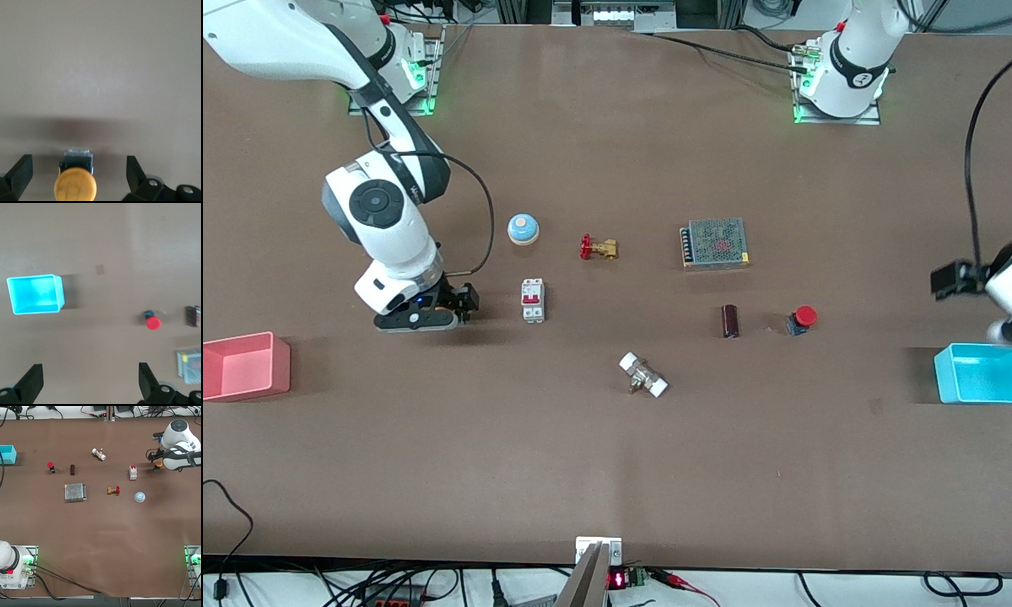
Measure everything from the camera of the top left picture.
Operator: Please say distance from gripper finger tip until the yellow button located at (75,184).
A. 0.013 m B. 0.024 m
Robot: B
